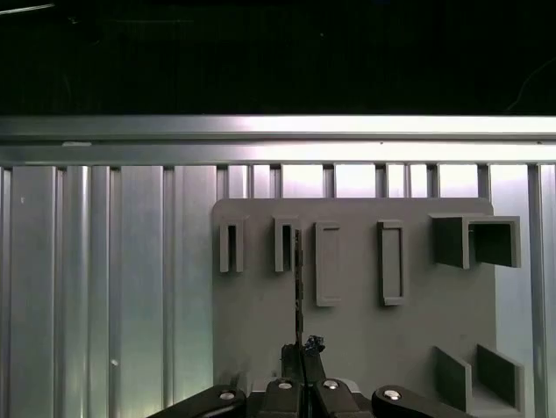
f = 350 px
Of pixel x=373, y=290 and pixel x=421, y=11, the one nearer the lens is pixel x=373, y=290.
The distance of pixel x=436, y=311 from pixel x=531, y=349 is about 8.3 cm.
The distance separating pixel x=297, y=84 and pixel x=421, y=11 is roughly 46.1 cm.
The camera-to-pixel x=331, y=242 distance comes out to 24.4 cm.
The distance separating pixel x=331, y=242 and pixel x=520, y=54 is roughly 121.5 cm.
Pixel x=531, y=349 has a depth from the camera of 26.0 cm.
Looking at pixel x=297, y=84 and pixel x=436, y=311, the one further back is pixel x=297, y=84.
